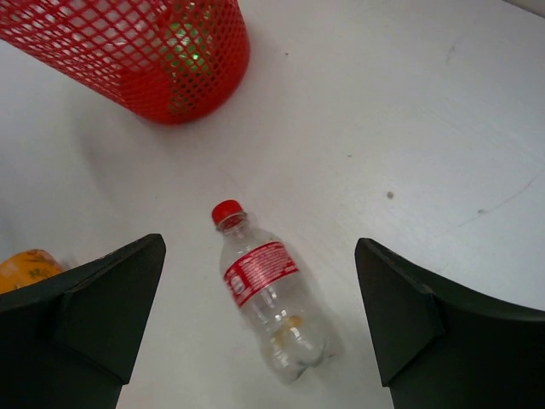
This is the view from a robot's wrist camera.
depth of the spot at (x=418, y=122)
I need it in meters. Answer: 0.317 meters or so.
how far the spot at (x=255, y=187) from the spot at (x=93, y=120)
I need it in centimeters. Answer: My estimate is 28.0 centimeters.
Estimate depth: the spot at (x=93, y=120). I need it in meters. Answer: The spot at (x=93, y=120) sits about 0.465 meters away.
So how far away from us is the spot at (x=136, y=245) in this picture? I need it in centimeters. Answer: The spot at (x=136, y=245) sits about 12.8 centimeters away.
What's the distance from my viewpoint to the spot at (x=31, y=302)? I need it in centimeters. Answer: I'd estimate 7.5 centimeters.
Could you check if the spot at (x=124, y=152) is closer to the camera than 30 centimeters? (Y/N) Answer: N
